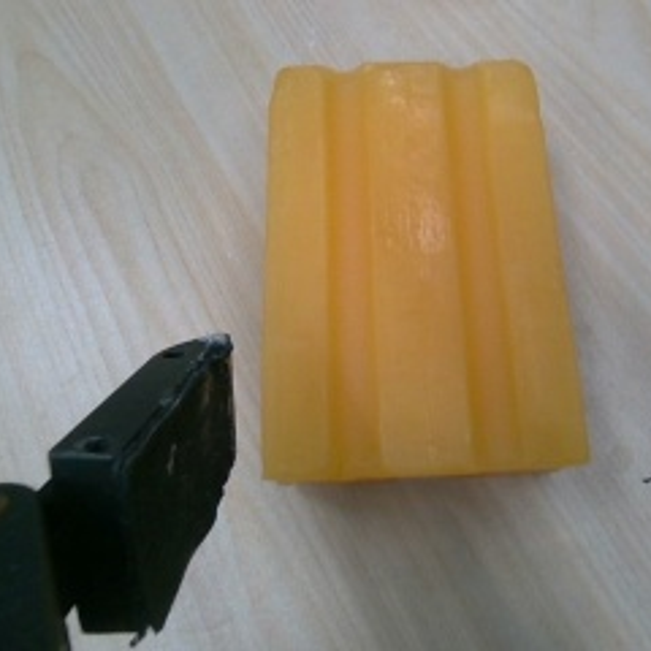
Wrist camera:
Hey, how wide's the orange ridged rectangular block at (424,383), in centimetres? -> ~6.9 cm.
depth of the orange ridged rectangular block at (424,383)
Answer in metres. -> ~0.131 m.
